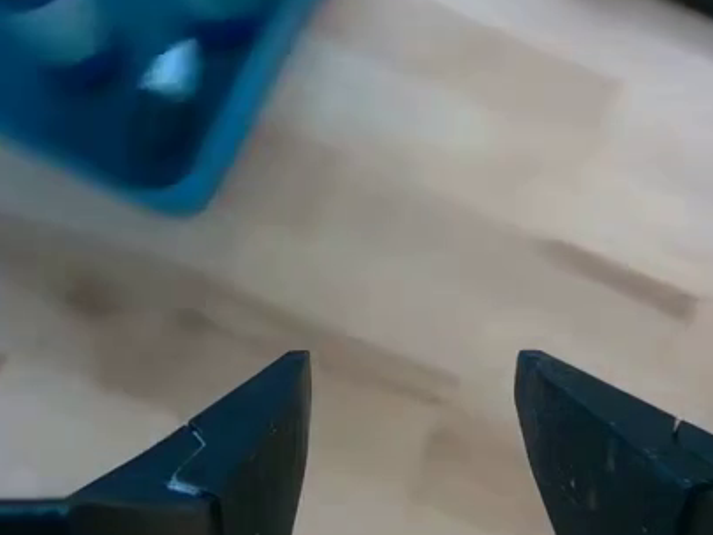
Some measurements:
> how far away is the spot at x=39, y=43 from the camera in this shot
Its depth is about 8.3 inches.
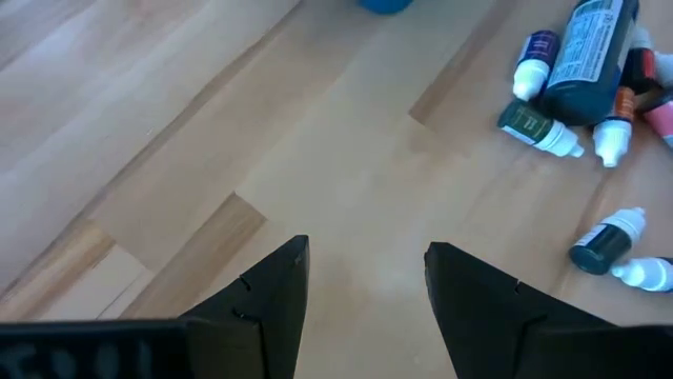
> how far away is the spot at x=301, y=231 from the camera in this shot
Its depth is about 6.8 inches.
